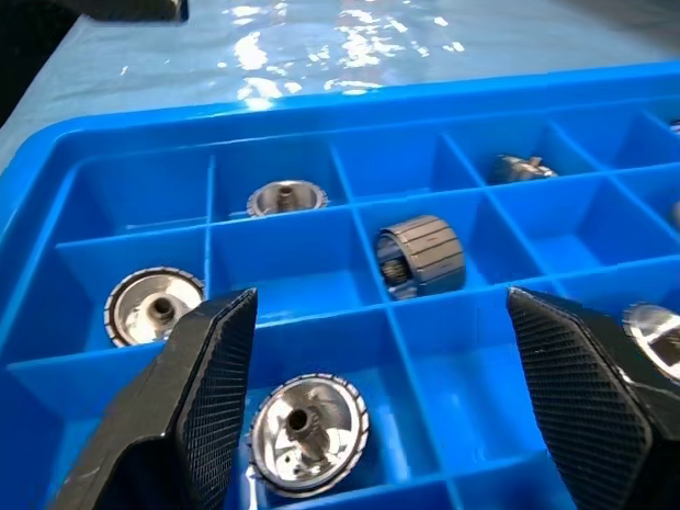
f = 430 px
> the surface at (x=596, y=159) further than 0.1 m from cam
yes
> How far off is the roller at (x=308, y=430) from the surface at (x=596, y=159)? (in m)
0.199 m
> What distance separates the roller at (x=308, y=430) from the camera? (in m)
0.119 m
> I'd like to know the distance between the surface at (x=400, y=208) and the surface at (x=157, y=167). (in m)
0.105 m
